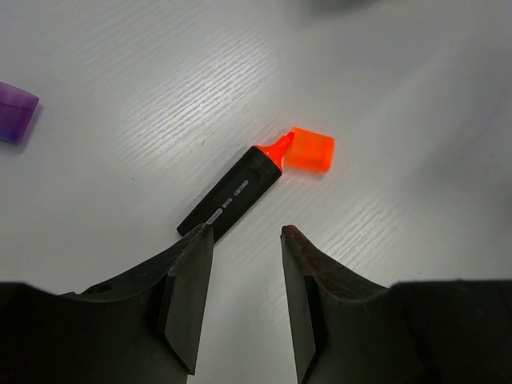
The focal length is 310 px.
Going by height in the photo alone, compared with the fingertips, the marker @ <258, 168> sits higher.
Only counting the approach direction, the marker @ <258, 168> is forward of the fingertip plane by 5.8 cm.
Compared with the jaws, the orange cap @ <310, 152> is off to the right.
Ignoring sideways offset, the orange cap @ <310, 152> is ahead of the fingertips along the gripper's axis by 7.5 cm.
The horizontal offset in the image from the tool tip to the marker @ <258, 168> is 0.6 cm to the right.
